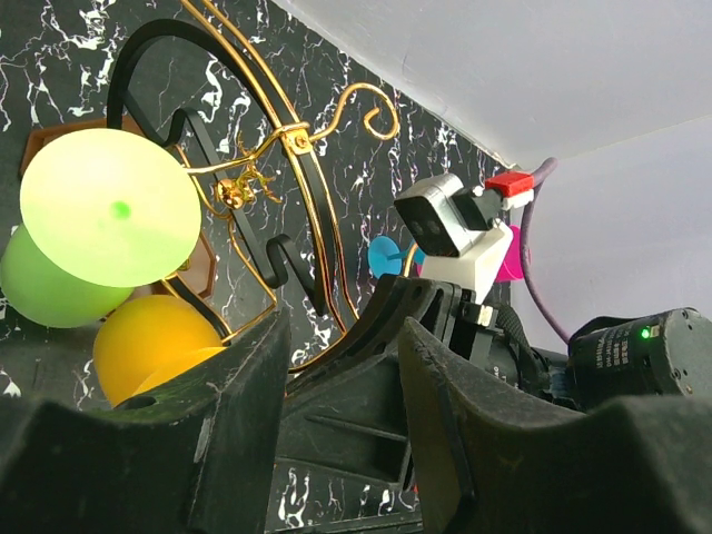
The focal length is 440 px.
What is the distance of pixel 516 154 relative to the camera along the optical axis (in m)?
0.998

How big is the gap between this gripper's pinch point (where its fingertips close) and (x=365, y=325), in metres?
0.078

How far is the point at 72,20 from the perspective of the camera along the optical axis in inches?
17.54

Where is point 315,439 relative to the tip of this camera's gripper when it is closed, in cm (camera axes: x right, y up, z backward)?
(-1.3, -6.0, -5.2)

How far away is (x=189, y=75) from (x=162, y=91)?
0.148 feet

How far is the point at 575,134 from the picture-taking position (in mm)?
907

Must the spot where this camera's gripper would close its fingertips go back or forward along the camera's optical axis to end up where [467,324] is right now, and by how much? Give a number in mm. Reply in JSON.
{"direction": "forward", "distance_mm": 58}

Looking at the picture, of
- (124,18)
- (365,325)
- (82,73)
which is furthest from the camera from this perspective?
(124,18)

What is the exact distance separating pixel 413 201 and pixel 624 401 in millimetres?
207

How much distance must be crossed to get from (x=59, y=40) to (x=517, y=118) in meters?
0.779

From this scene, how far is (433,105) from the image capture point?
0.840m

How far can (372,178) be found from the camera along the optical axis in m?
0.708

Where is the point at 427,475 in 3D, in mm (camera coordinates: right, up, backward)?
(17, -44, -93)

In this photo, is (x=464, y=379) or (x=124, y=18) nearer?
(x=464, y=379)

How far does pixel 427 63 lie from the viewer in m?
0.752

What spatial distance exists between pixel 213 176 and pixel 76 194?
0.349 metres

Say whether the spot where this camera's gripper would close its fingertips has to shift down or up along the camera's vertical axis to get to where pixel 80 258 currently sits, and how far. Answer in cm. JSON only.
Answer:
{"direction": "up", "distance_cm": 2.4}

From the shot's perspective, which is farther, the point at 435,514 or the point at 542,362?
the point at 542,362

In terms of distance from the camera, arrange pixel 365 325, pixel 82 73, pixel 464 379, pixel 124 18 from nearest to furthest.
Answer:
pixel 464 379 → pixel 365 325 → pixel 82 73 → pixel 124 18

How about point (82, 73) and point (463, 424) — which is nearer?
point (463, 424)

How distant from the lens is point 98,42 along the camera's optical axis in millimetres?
459

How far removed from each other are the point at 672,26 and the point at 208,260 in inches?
29.46

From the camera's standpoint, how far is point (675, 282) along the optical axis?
2.463 feet

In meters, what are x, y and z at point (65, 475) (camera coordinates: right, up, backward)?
(-0.026, -0.019, -0.039)

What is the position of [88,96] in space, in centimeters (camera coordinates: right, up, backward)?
(-26.8, 17.9, -44.5)

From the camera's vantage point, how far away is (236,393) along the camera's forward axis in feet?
0.270

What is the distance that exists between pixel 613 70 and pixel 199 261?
744mm
